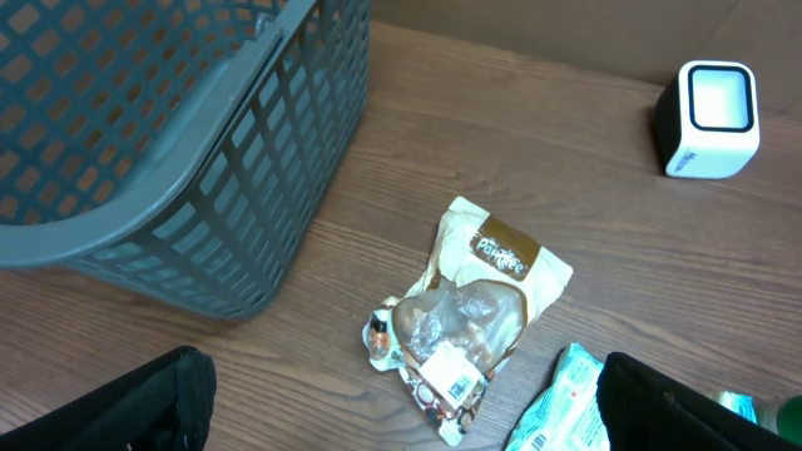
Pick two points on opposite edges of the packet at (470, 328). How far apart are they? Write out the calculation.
Physical size ≈ 12.0 cm
Endpoints: (411, 288), (508, 354)
Size in pixels = √((508 − 411)² + (354 − 288)²) = 117 px
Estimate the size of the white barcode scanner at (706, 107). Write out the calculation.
Physical size ≈ 14.0 cm
Endpoints: (706, 62), (706, 178)
Size in pixels = 178 − 62 = 116 px
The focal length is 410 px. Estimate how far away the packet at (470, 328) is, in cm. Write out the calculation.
Distance = focal length × physical size ÷ size in pixels = 410 × 12.0 ÷ 117 = 42.1 cm
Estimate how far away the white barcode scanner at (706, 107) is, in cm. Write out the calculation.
Distance = focal length × physical size ÷ size in pixels = 410 × 14.0 ÷ 116 = 49.5 cm
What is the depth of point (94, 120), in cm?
42.7
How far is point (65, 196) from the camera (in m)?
0.408
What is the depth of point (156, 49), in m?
0.479
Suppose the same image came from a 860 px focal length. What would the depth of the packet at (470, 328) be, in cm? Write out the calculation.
Distance = focal length × physical size ÷ size in pixels = 860 × 12.0 ÷ 117 = 88.2 cm
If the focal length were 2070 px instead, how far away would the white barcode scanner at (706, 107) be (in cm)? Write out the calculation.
Distance = focal length × physical size ÷ size in pixels = 2070 × 14.0 ÷ 116 = 249.8 cm
